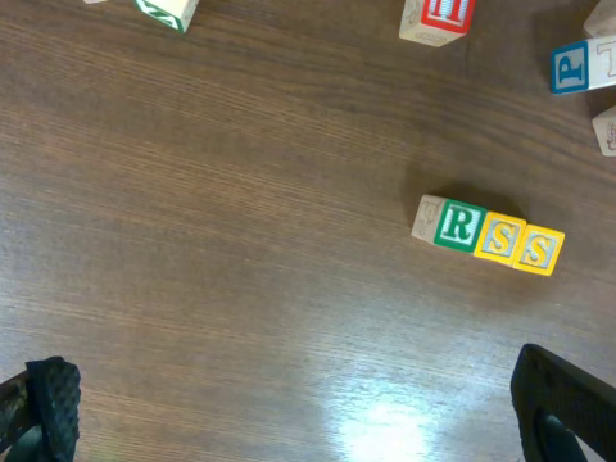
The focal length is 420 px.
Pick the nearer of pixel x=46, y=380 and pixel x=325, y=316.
pixel x=46, y=380
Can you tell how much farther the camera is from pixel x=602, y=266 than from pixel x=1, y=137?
around 4.0 in
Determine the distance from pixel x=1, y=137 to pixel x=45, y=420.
around 8.7 in
